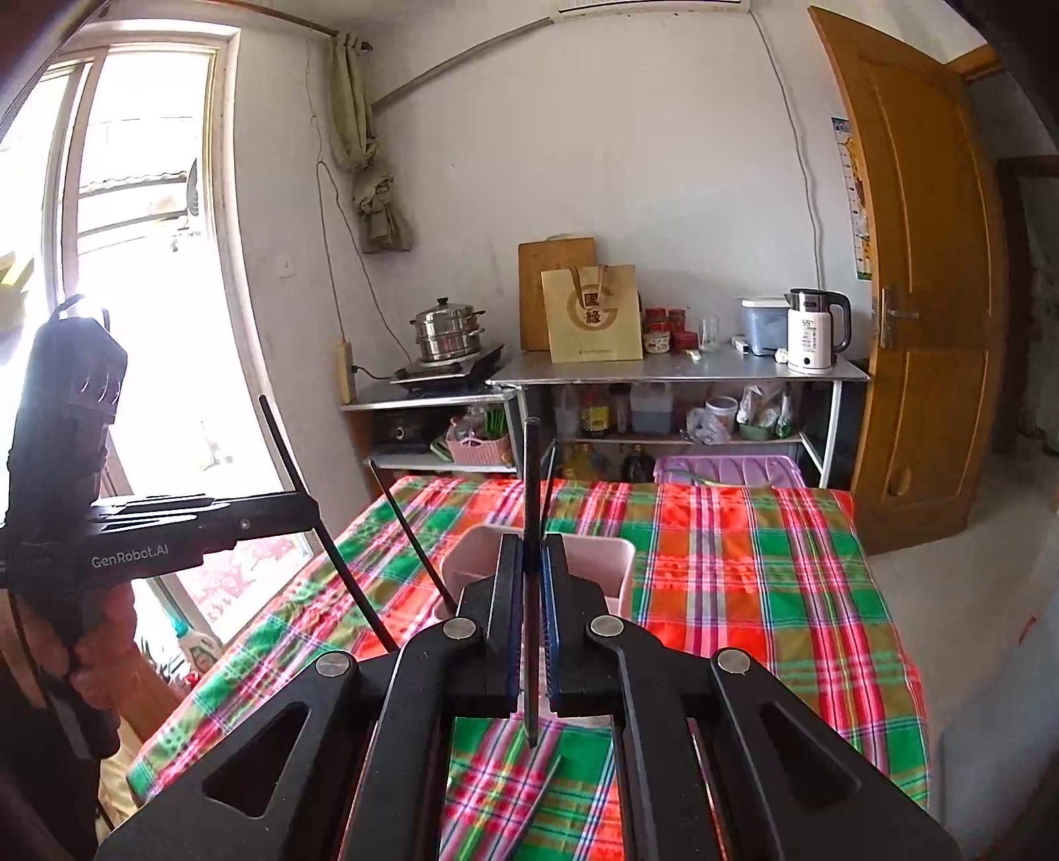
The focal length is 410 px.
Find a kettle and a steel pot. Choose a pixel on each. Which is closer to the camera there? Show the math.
Kettle: pixel (814, 351), depth ~ 92.6 cm
Steel pot: pixel (447, 330), depth ~ 142.0 cm
Compare the depths: 92.6 < 142.0
Closer: kettle
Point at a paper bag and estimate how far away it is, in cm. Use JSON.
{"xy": [590, 303], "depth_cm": 126.8}
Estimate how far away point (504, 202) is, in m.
1.454
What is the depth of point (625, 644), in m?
0.073
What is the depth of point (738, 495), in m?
0.559
